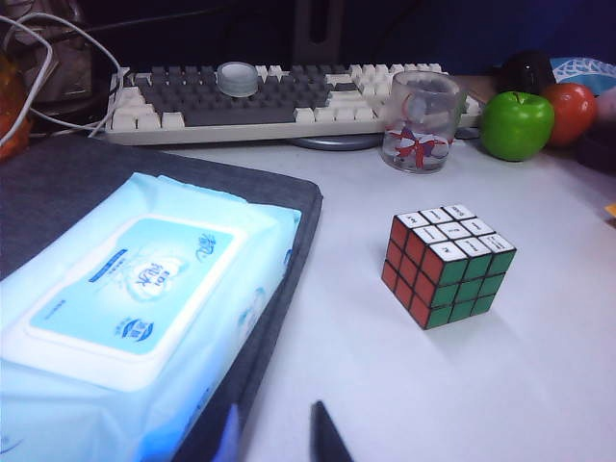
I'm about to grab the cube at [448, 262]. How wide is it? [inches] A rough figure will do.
3

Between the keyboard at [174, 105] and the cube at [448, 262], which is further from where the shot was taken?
keyboard

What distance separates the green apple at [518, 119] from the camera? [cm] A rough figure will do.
50

